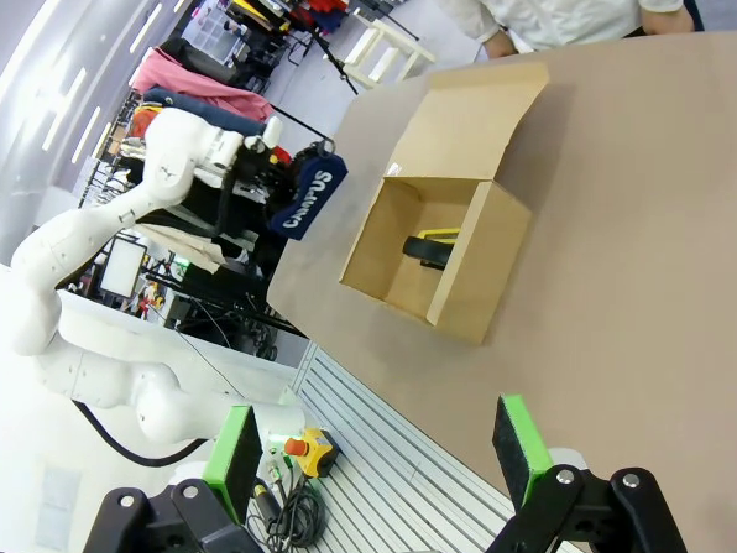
camera depth of the spot at (654,118)	424 millimeters
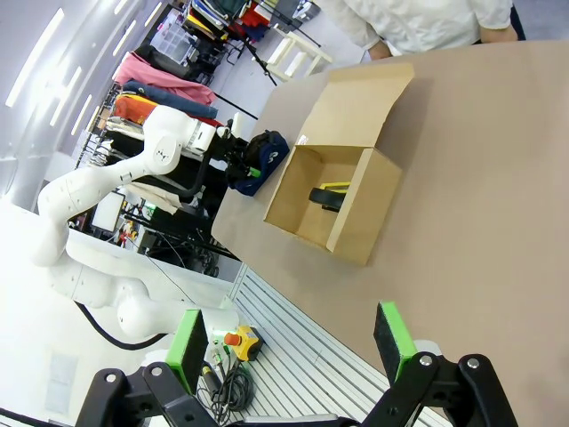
camera depth of the spot at (243,99)	4266 millimeters
